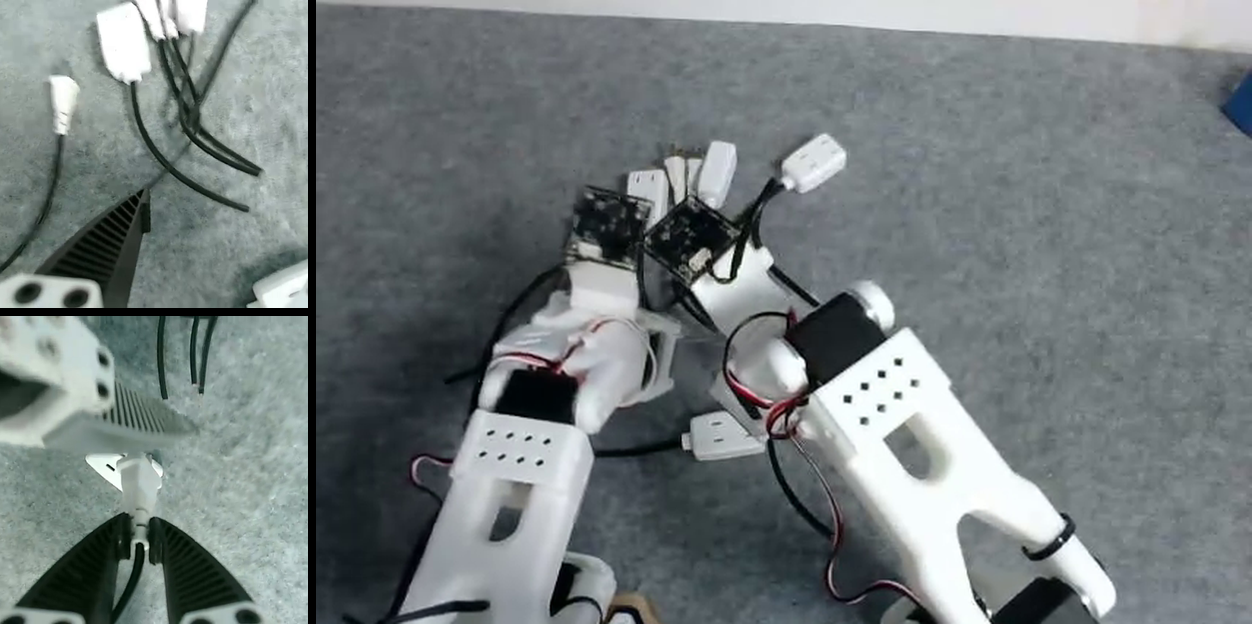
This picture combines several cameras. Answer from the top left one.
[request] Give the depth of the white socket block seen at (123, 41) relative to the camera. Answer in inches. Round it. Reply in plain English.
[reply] The distance from the camera to the white socket block seen at (123, 41) is 8 inches.
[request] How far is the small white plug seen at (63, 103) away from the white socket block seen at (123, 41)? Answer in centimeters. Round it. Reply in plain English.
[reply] The distance from the small white plug seen at (63, 103) to the white socket block seen at (123, 41) is 6 centimeters.
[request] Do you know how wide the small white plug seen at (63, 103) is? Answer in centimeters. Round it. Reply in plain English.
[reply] The width of the small white plug seen at (63, 103) is 2 centimeters.
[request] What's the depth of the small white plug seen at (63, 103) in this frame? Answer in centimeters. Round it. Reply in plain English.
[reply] The distance between the lens and the small white plug seen at (63, 103) is 20 centimeters.
